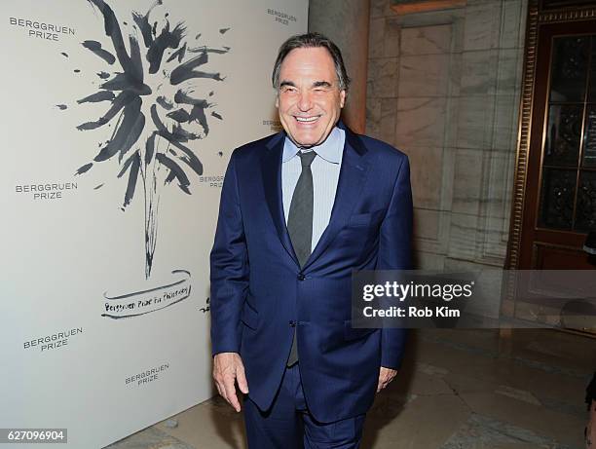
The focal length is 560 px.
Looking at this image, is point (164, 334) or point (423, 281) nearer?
point (164, 334)

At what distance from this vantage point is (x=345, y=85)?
2236 mm

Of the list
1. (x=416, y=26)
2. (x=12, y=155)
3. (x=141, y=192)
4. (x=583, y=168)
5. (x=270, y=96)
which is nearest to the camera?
(x=12, y=155)

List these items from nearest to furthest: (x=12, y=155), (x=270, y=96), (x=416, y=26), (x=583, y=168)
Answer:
(x=12, y=155) < (x=270, y=96) < (x=583, y=168) < (x=416, y=26)

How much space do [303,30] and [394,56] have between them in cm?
280

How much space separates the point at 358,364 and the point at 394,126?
5210 millimetres

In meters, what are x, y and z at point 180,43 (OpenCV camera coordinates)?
(-0.73, -1.13, 3.49)

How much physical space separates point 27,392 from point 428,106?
532cm

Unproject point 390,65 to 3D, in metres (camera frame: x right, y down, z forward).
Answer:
(1.14, -1.97, 6.96)

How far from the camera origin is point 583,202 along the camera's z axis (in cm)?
573

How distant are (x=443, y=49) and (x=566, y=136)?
1729 millimetres

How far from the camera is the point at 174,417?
3.81m

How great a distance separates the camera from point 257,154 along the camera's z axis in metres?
2.31

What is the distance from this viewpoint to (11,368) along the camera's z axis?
2.89 meters

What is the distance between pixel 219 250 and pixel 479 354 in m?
3.63

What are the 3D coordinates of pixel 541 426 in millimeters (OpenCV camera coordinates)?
(1652, 1365, 3797)

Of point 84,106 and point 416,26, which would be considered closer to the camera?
point 84,106

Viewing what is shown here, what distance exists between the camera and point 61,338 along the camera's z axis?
10.1 feet

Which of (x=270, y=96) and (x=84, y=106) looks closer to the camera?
(x=84, y=106)

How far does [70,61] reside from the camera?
2955 mm

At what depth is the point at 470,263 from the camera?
638 cm

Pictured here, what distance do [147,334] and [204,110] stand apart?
150cm

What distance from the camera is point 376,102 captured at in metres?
7.12
